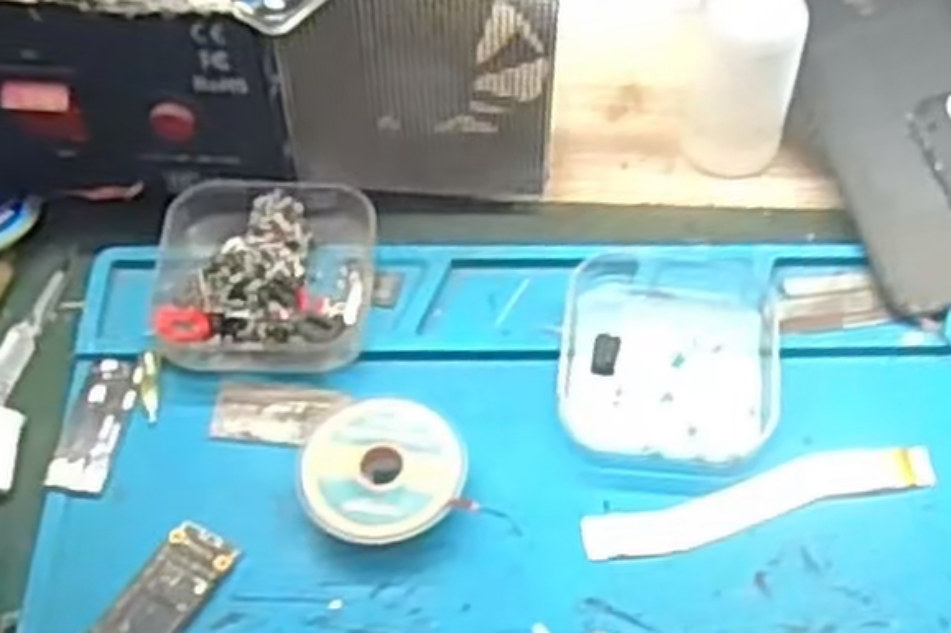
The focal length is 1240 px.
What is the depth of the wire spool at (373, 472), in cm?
34.3
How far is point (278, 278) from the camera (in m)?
0.360
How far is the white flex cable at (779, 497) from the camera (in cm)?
34.9
